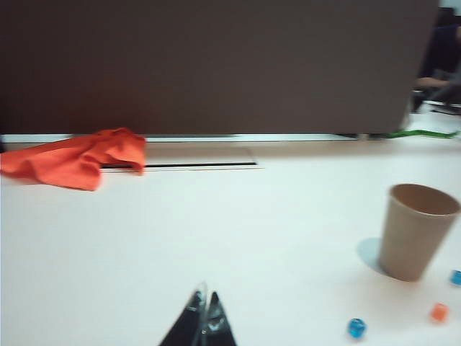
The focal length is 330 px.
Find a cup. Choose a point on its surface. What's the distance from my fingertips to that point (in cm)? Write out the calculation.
Where the fingertips would meet: at (204, 305), depth ≈ 9.5 cm
Cup: at (418, 231), depth ≈ 33.5 cm
Forward = object depth - fingertip depth = 33.5 - 9.5 = 24.0 cm
Right of the fingertips ≈ 19.4 cm
Down from the fingertips ≈ 2.1 cm
Straight-line distance = √(forward² + right² + down²) = √(24.0² + 19.4² + 2.1²) = 30.9 cm
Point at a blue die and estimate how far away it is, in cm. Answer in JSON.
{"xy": [356, 327], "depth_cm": 29.3}
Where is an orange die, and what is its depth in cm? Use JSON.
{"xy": [438, 313], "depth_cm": 31.8}
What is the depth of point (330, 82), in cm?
72.4
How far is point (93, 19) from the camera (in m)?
0.574
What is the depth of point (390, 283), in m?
0.364
